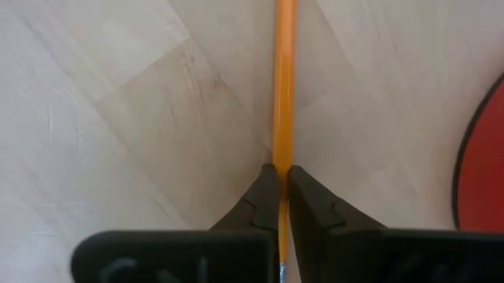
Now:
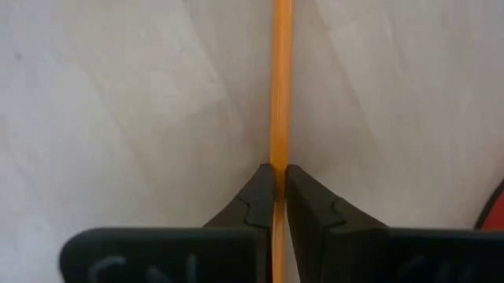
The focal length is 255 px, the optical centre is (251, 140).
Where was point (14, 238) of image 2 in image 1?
out of view
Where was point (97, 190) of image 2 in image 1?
[63, 147]
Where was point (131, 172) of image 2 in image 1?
[97, 123]
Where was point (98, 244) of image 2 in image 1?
on the gripper
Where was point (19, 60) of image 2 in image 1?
out of view
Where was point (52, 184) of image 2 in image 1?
[11, 146]
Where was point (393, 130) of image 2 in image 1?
[375, 46]
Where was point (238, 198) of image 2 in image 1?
on the gripper
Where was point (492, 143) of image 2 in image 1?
[479, 51]
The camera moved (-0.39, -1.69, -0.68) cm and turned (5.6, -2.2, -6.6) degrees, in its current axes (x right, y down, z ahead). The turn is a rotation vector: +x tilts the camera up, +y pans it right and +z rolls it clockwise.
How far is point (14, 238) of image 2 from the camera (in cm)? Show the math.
Match in image 1: out of view, so can't triangulate
Depth by eye ≈ 10.8 cm
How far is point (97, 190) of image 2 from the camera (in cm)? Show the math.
Match in image 1: (63, 147)
Lens distortion: small
With the camera's turn undone = (63, 147) rotated by (-5.6, 2.2, 6.6) degrees = (76, 151)
Shift in y = 151 - 190 = -39 px
Pixels from centre = 151 - 140 = 11 px
Depth = (focal length × move down - pixels from centre × move ahead) / shift = (255 × (-1.69) - 11 × (-0.68)) / (-39) = (-430.95 - (-7.48)) / (-39) = -423.47 / (-39) = 10.9 cm
